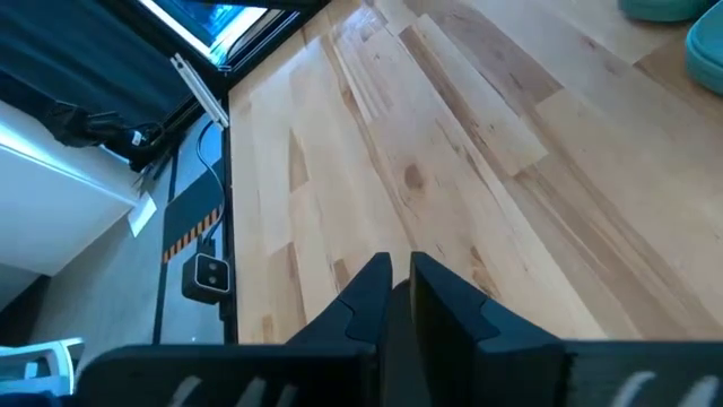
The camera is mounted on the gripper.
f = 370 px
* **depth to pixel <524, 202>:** 28.6 cm
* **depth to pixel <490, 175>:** 31.4 cm
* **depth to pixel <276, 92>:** 59.5 cm
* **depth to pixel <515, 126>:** 32.1 cm
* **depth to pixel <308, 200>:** 43.0 cm
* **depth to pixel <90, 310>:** 253.1 cm
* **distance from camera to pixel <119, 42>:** 259.8 cm
